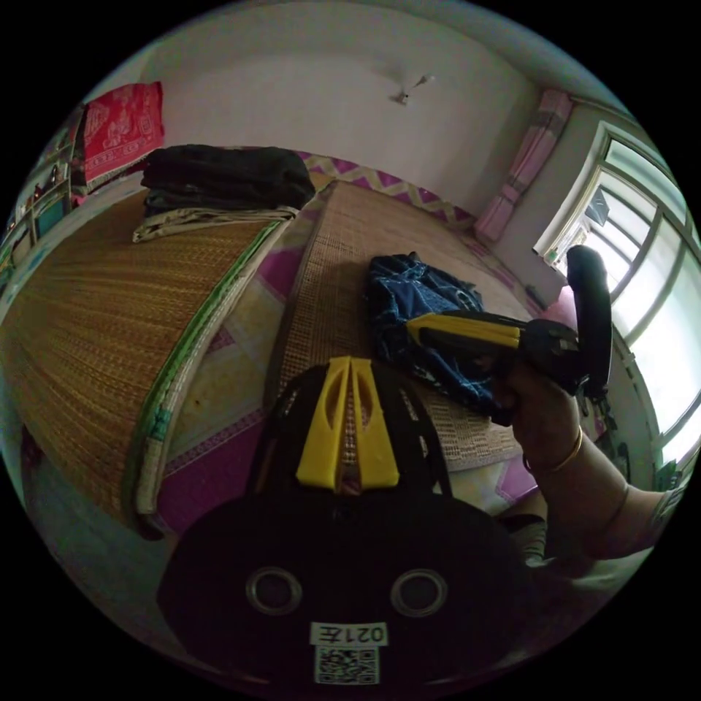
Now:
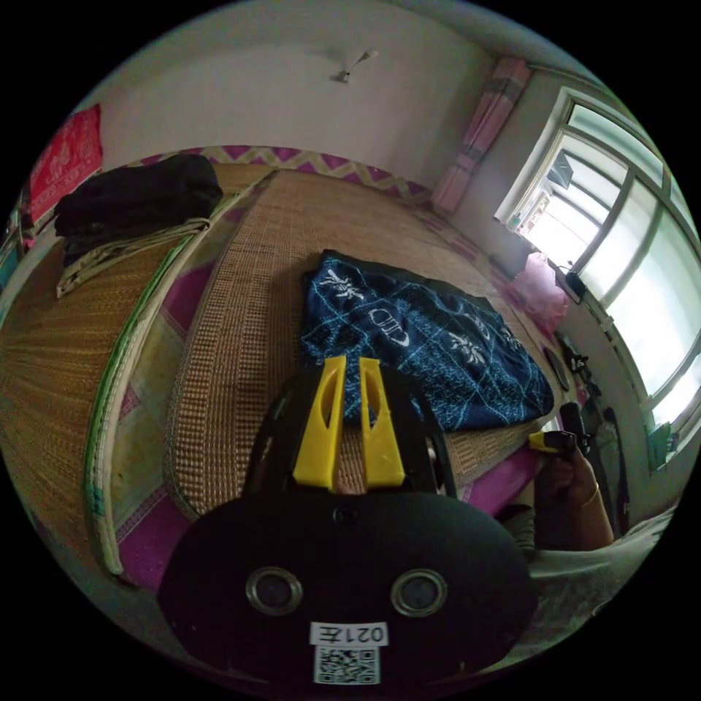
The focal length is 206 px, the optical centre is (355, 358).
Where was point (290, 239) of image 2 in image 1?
[364, 244]
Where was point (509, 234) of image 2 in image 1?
[546, 267]
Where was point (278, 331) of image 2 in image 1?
[364, 310]
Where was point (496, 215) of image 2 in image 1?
[535, 247]
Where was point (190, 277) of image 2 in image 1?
[280, 255]
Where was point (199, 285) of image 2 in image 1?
[291, 264]
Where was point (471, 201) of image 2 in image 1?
[512, 231]
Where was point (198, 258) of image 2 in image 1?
[285, 242]
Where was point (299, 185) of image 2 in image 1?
[359, 197]
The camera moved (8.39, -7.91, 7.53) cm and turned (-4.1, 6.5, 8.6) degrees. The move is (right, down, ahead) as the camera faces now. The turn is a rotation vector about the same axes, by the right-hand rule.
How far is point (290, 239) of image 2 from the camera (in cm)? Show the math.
Same point in image 1: (364, 244)
Lens distortion: too large to triangulate
Depth by eye ≈ 51.4 cm
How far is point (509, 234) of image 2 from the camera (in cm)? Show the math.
Same point in image 1: (546, 267)
Lens distortion: too large to triangulate
Depth by eye ≈ 128.8 cm
